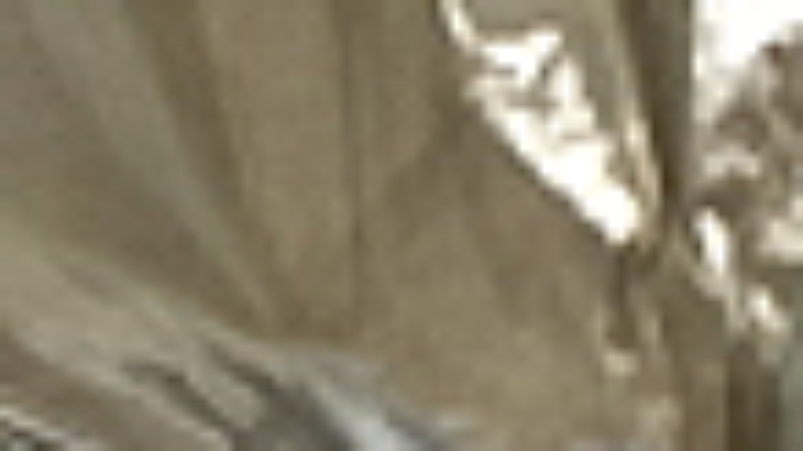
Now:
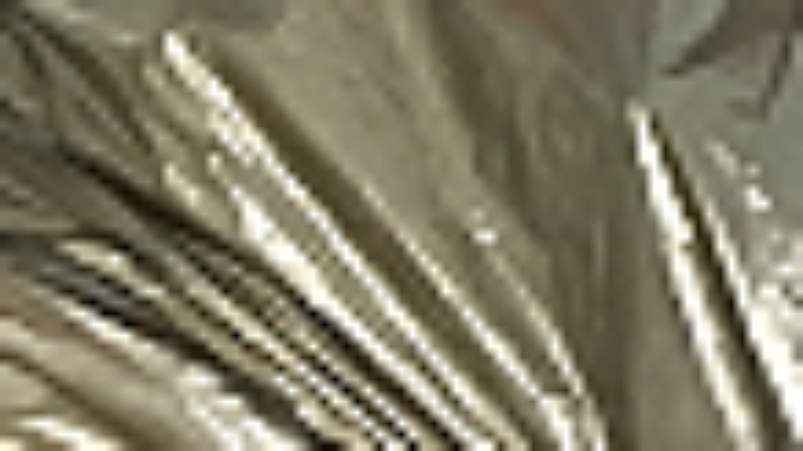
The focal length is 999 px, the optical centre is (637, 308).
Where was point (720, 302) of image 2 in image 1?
out of view
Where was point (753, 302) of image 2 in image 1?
out of view
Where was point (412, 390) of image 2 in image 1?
out of view
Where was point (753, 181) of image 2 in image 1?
out of view
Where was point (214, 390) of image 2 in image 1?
out of view
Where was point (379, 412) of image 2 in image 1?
out of view
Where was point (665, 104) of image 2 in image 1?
out of view
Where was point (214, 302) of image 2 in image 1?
out of view
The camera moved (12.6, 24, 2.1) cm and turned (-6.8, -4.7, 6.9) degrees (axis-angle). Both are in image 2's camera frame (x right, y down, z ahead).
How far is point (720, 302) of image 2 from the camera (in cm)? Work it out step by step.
Same point in image 1: out of view, so can't triangulate
Depth by eye ~ 12.6 cm
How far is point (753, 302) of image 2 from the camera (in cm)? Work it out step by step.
Same point in image 1: out of view, so can't triangulate
Depth by eye ~ 12.6 cm
